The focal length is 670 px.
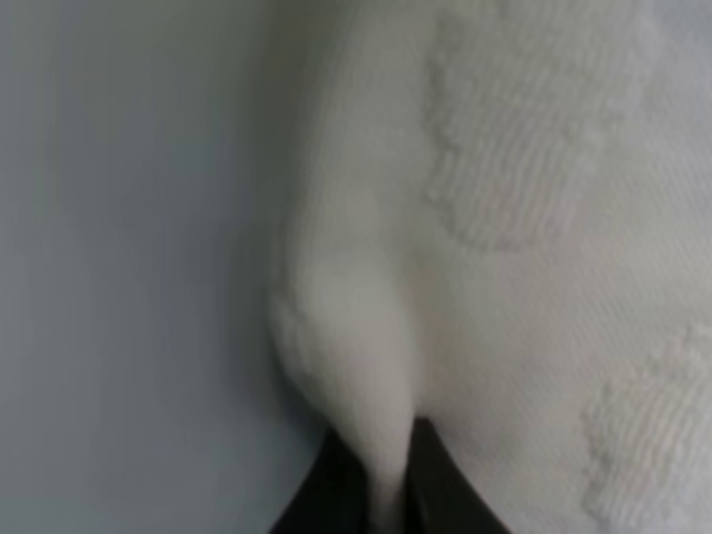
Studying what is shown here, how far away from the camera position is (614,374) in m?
0.100

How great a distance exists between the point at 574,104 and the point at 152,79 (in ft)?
0.184

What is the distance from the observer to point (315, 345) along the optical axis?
0.094 m

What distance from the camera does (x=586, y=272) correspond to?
0.096 metres

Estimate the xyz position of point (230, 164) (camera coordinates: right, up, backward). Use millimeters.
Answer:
(-17, 15, -94)

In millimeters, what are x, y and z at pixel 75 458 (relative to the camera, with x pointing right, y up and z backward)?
(-44, -29, -107)

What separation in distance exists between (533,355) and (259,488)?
49 millimetres

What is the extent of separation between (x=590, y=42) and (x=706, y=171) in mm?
26

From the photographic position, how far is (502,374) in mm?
99

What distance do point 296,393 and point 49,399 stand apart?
3.8 cm

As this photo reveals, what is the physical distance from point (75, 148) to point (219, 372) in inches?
1.50

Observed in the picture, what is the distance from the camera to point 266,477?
0.109 meters

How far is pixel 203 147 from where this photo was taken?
93 millimetres

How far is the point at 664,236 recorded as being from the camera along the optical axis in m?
0.096

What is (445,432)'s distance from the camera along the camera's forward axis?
101 mm

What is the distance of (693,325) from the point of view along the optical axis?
3.91 inches

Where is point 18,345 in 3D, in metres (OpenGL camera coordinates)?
(-0.050, -0.011, -0.100)

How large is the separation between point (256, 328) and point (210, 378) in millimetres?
11
